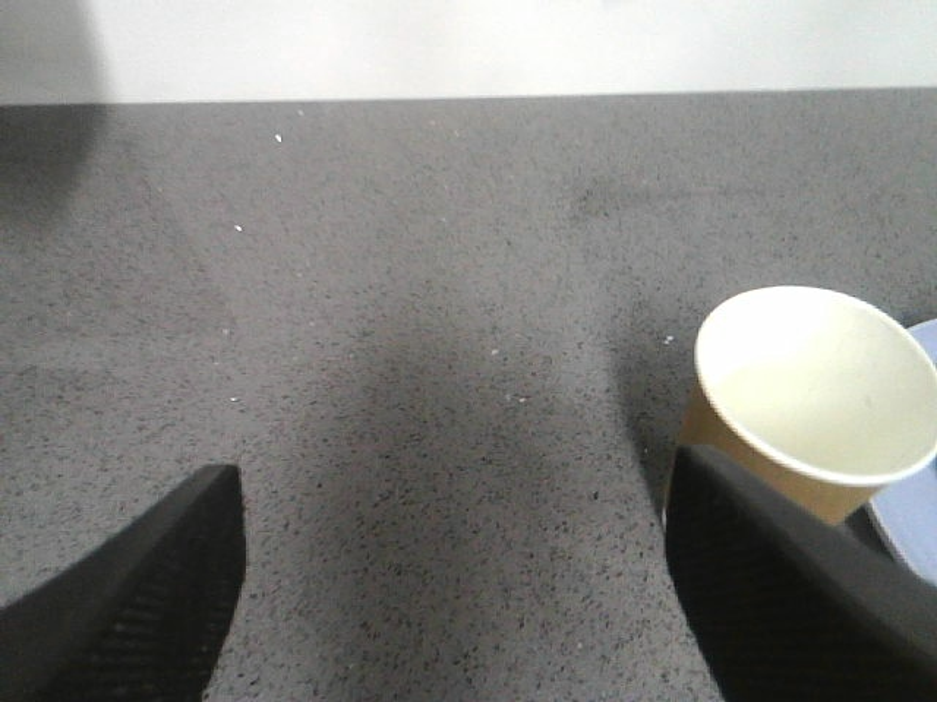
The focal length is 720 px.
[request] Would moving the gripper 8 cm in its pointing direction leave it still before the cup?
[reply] Yes.
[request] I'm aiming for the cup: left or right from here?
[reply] My answer: right.
